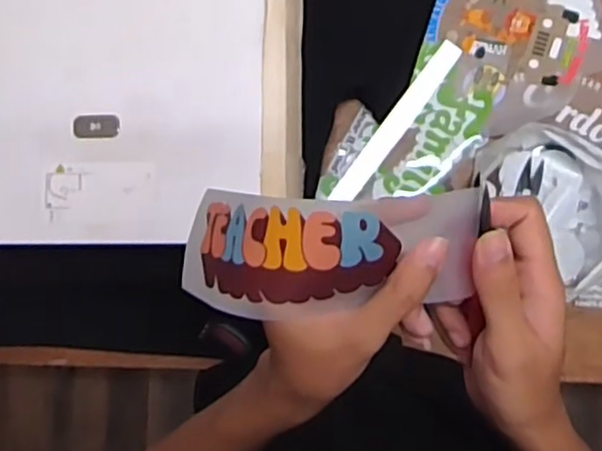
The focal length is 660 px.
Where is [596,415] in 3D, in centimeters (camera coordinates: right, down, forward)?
(68.2, 44.0, 154.8)

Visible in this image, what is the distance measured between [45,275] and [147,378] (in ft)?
2.879

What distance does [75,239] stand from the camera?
66.8 centimetres

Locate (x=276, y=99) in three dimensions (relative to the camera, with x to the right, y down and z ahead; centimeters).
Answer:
(-2.4, -12.7, 65.9)

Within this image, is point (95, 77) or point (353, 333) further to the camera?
point (95, 77)

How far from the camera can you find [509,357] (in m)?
0.327

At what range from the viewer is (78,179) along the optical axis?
0.666 m

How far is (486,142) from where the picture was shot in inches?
31.40

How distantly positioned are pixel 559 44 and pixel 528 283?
56.8 cm

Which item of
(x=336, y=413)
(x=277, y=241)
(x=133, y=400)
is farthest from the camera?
(x=133, y=400)

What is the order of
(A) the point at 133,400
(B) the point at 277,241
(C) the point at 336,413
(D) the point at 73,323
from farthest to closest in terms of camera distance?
(A) the point at 133,400
(D) the point at 73,323
(C) the point at 336,413
(B) the point at 277,241

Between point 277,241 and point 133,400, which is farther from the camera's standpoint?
point 133,400

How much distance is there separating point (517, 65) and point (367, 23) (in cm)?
19.0

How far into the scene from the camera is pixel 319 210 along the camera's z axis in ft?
1.022

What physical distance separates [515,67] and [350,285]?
1.914 ft

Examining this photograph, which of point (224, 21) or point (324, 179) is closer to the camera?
point (224, 21)

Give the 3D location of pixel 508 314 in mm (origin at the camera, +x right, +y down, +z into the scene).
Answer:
(101, 43, 324)

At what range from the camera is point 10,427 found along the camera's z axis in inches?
61.53

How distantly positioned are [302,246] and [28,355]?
623mm

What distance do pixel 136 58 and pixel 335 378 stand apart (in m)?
0.450

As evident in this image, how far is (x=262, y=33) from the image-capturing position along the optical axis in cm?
66.1

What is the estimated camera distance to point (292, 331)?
335 millimetres

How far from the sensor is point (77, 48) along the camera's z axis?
2.199 feet
